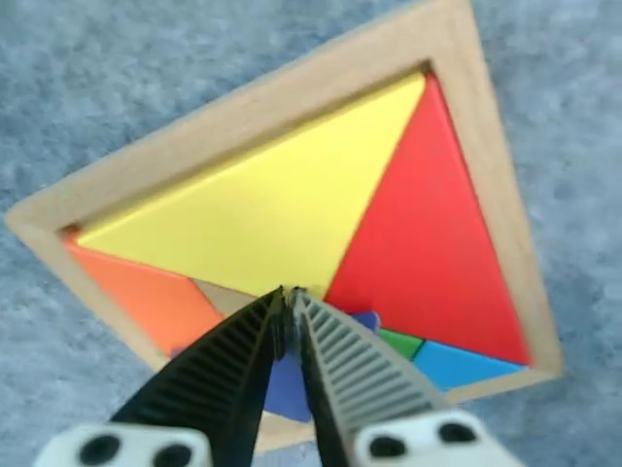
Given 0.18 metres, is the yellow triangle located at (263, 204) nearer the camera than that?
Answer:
Yes.
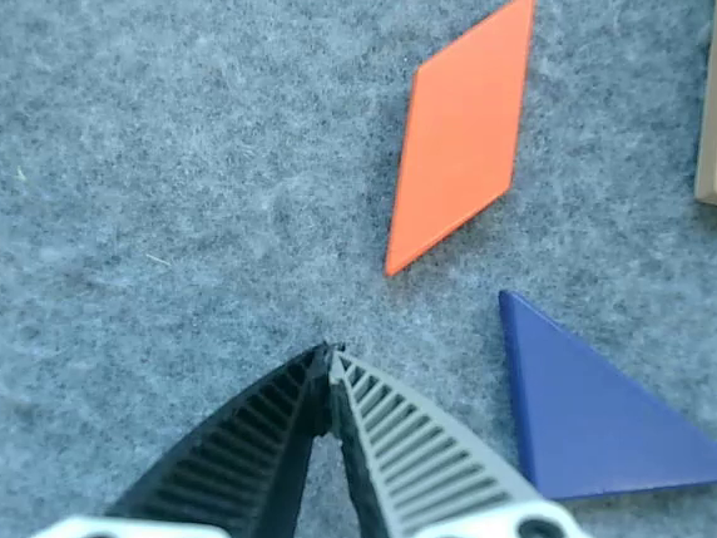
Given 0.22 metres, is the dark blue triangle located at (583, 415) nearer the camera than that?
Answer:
Yes.
